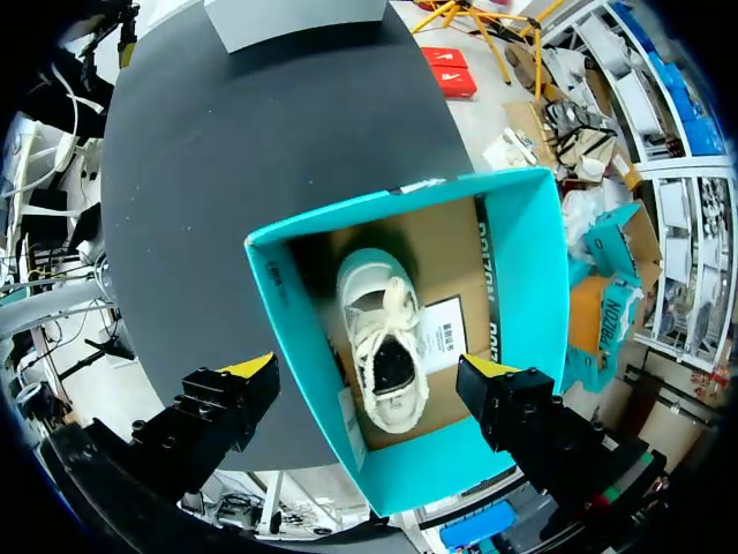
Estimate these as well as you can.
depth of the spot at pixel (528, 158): 108 centimeters
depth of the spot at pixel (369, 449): 36 centimeters
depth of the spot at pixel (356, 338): 25 centimeters
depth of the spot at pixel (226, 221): 29 centimeters
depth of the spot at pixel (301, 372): 19 centimeters
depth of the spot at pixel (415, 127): 31 centimeters
